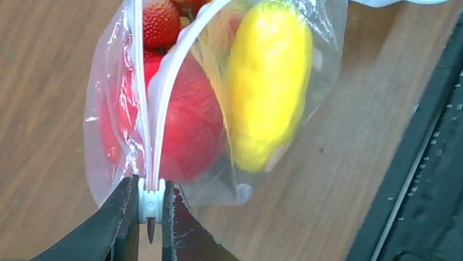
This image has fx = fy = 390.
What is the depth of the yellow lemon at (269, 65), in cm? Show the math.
Physical size ≈ 11.4 cm
Edges: (250, 171), (281, 1)
Apparent size = sqrt((281 - 250)^2 + (171 - 1)^2) = 173 px
Distance = focal length * physical size / apparent size = 390 * 11.4 / 173 = 25.7 cm
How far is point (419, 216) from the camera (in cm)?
37.3
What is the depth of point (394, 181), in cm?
38.3
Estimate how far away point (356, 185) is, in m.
0.388
